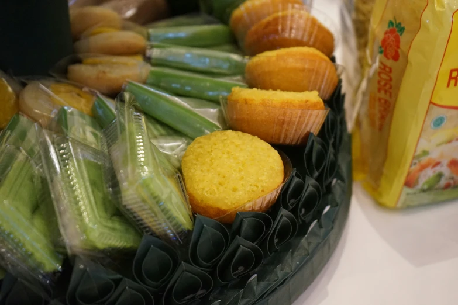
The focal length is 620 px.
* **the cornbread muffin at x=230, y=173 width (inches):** 2.3
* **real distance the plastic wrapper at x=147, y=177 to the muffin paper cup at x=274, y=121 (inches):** 4.1
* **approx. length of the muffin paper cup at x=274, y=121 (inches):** 2.5
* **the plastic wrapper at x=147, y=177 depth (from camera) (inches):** 13.3
